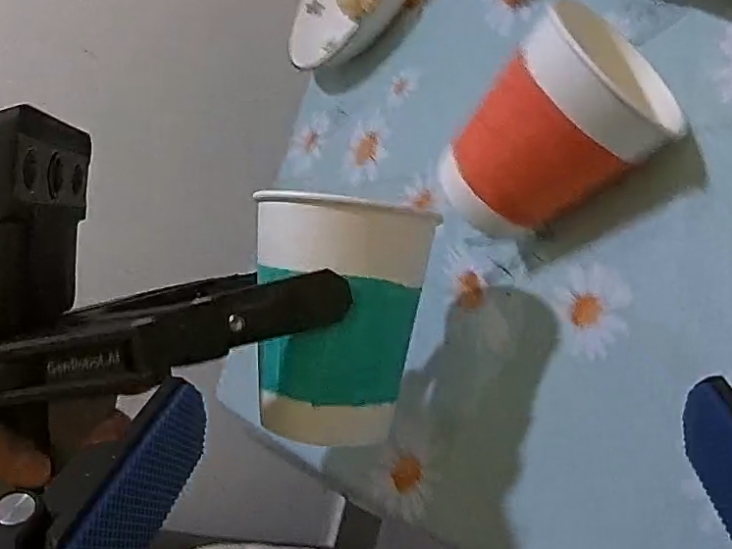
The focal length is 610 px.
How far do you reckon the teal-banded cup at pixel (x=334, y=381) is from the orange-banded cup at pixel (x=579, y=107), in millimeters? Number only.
131
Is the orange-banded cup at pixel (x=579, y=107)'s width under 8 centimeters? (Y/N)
Y
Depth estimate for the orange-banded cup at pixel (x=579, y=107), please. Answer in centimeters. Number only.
21.0
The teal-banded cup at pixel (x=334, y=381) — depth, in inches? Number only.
8.1
